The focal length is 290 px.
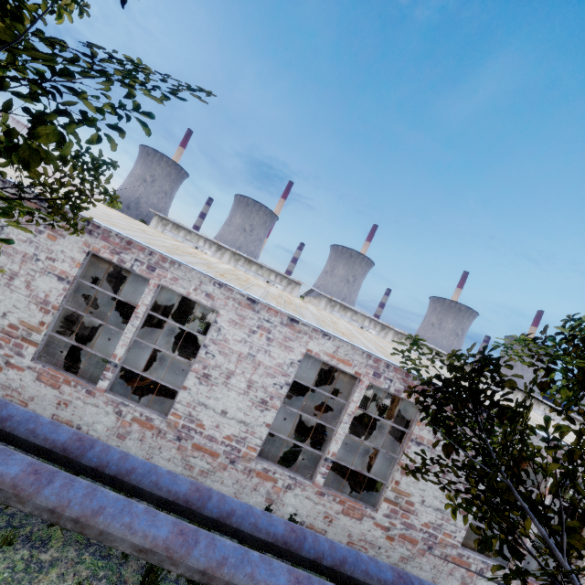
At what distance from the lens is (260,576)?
454cm

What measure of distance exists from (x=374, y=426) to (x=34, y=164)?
1986 centimetres

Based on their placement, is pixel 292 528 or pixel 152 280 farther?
pixel 152 280

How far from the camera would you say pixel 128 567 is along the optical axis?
4.98 meters

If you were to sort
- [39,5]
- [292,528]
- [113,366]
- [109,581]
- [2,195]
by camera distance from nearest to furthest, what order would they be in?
[2,195] < [39,5] < [109,581] < [292,528] < [113,366]

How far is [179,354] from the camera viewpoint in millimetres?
16688

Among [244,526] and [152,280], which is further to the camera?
[152,280]

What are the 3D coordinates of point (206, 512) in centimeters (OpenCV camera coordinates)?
(-160, 407, 542)

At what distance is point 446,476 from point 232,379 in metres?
6.57

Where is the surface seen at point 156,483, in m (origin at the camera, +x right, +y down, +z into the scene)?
(-2.51, 3.54, 5.40)

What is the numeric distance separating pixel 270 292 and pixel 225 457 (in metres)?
5.19

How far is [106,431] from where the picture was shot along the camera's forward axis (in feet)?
24.6

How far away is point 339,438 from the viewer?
7977mm

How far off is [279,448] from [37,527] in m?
7.73

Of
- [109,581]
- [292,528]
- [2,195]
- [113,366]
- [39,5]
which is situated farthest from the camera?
[113,366]

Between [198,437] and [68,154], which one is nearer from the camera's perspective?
[68,154]

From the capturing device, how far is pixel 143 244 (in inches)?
292

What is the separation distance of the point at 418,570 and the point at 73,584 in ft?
27.6

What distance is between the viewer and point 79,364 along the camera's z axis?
10.5 meters

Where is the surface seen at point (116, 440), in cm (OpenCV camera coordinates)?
(-452, 380, 752)

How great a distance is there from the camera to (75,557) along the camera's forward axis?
4770 millimetres

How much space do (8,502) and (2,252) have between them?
6.07 metres

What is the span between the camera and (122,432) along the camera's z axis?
297 inches
